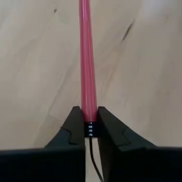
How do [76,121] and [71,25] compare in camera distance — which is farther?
[71,25]

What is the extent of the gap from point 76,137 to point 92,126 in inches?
0.94

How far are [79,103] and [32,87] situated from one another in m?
0.050

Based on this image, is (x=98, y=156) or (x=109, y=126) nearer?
(x=109, y=126)

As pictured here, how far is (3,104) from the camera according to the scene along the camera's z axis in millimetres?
152

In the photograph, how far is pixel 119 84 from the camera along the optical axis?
17.2 cm

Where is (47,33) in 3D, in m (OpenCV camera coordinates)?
(-0.049, -0.064, 0.178)

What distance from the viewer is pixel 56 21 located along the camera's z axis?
18.3cm

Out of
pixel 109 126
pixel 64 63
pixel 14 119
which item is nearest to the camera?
pixel 109 126

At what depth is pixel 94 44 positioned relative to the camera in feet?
0.593

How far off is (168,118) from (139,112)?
29 millimetres

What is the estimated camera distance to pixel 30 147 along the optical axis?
0.146 meters

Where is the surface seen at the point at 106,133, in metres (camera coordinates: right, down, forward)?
(0.007, 0.018, 0.072)

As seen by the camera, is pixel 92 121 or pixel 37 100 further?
pixel 37 100

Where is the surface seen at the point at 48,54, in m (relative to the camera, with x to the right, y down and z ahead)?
(-0.045, -0.039, 0.171)

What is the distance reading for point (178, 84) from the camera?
0.180m

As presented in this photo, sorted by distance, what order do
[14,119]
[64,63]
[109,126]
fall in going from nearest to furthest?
[109,126]
[14,119]
[64,63]

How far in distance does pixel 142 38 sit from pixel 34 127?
14.9 centimetres

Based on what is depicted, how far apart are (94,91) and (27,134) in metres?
0.085

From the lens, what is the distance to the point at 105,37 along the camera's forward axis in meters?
0.185

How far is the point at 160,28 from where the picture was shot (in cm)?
19.6

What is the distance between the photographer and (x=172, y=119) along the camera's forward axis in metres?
0.169

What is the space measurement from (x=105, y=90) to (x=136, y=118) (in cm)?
4.0
